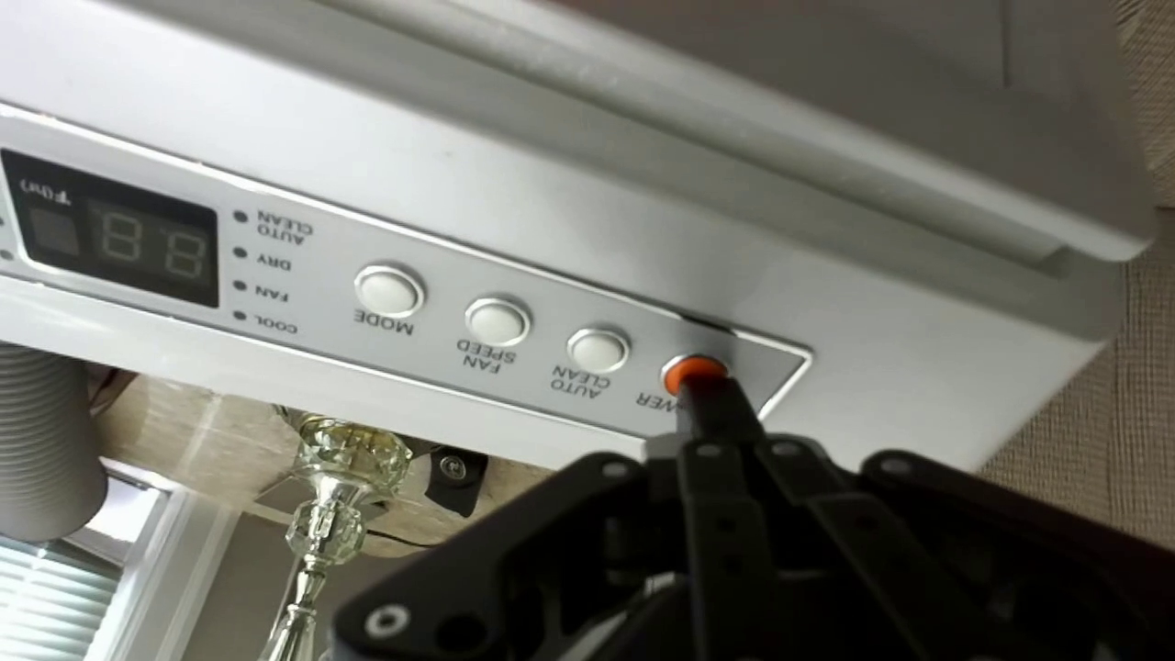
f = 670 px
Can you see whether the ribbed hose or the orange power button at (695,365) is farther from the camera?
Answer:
the ribbed hose
